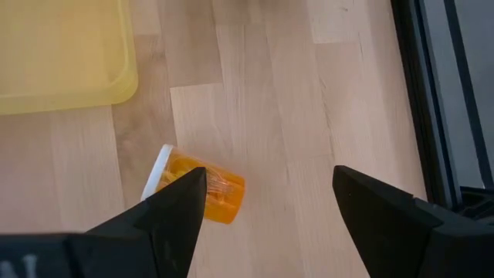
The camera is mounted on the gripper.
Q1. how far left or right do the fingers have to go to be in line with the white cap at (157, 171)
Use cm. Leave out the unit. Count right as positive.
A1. -6.8

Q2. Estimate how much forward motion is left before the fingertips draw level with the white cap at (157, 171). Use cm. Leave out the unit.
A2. 4.9

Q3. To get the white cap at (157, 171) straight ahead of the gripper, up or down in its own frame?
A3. down

